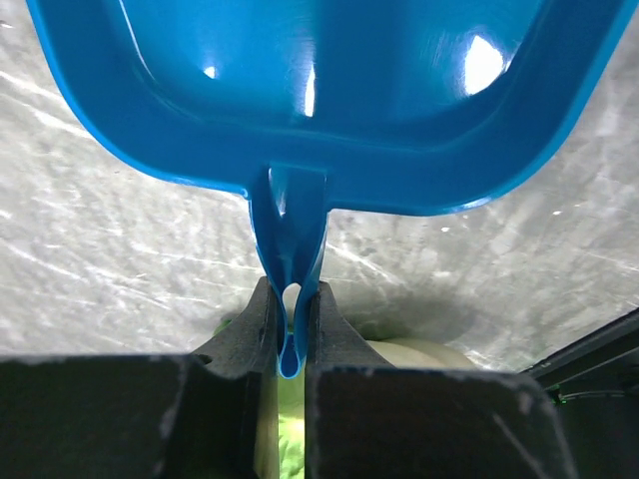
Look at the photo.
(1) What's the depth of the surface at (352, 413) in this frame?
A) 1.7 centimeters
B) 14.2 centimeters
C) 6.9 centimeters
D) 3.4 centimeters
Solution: D)
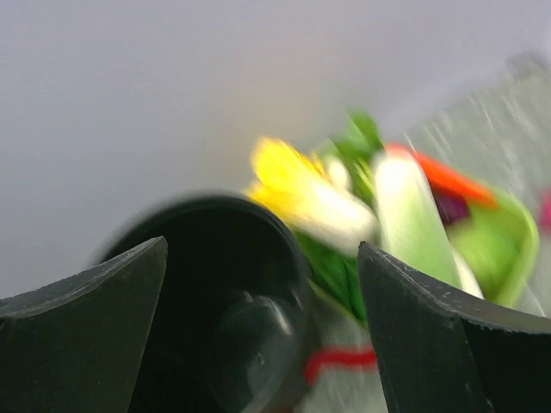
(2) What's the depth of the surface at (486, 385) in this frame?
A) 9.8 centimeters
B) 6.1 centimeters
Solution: B)
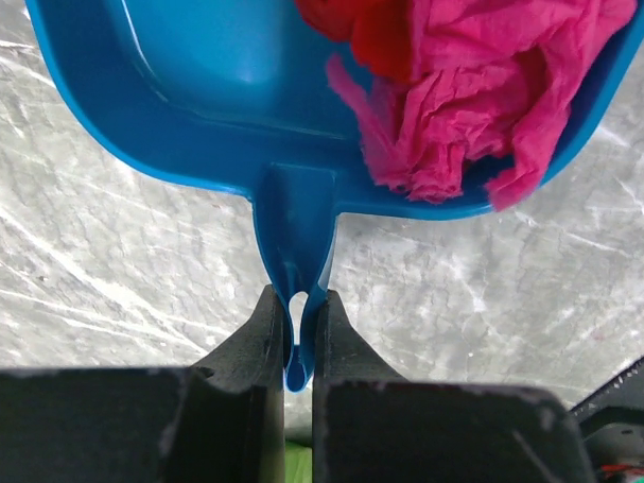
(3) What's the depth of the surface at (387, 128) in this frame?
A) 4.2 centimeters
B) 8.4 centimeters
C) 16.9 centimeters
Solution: B)
